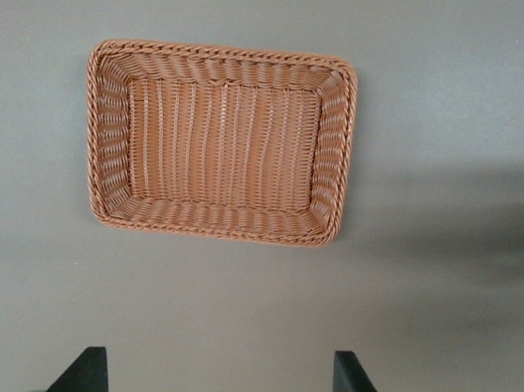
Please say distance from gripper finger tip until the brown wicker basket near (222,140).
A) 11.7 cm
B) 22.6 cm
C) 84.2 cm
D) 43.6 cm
D
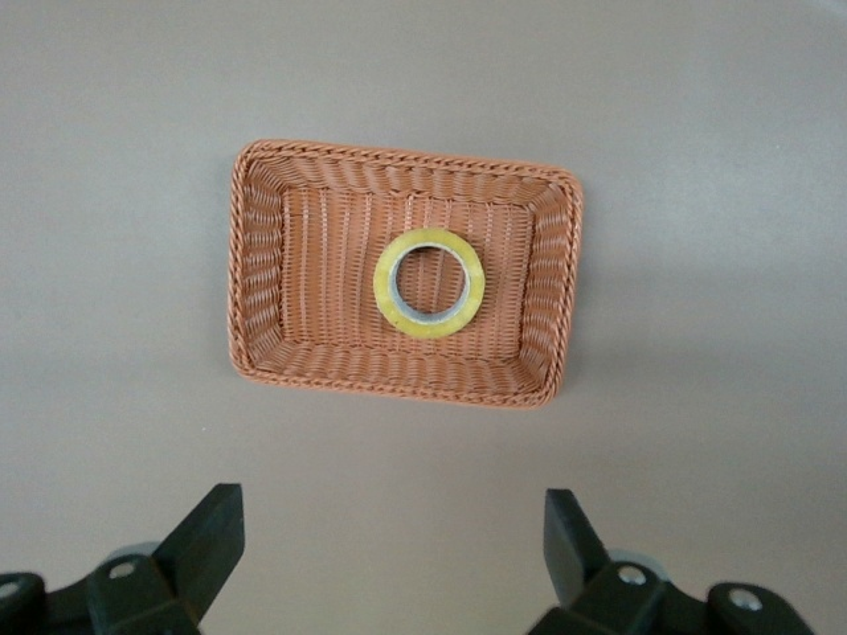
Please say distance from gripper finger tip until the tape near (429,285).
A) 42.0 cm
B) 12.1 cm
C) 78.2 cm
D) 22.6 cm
A
